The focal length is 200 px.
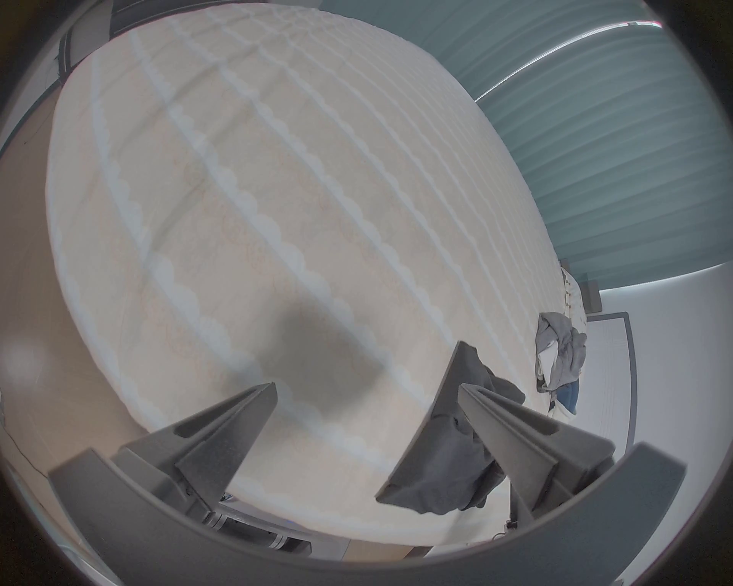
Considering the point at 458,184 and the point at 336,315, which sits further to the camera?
the point at 458,184

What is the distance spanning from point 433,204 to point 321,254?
0.596 feet

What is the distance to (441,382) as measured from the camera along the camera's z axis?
0.680 ft

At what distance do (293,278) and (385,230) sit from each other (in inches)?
4.18

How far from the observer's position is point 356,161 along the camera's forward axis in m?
0.19

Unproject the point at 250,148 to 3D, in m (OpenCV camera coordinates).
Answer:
(-0.100, -0.127, 0.134)

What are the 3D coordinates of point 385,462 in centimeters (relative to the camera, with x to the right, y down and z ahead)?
(2.0, 16.3, 15.4)

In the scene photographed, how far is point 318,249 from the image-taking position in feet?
0.51

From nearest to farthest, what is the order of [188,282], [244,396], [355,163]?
[244,396] → [188,282] → [355,163]

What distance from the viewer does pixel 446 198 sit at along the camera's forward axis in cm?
27.0

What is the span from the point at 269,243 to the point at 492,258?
0.35m

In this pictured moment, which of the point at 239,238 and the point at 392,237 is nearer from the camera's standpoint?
the point at 239,238

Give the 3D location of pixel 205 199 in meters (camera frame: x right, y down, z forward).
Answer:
(-0.117, -0.069, 0.113)

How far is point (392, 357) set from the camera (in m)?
0.18

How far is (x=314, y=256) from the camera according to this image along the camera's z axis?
153 mm

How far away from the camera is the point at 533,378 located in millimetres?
393

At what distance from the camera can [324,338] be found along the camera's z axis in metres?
0.15

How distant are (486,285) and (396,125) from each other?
0.945 ft

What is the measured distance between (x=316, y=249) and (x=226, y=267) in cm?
6.9

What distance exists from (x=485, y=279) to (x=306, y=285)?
282 mm

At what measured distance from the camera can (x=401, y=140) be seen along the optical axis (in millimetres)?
241

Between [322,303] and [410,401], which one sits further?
[410,401]

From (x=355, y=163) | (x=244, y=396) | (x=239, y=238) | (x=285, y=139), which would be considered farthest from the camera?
(x=355, y=163)
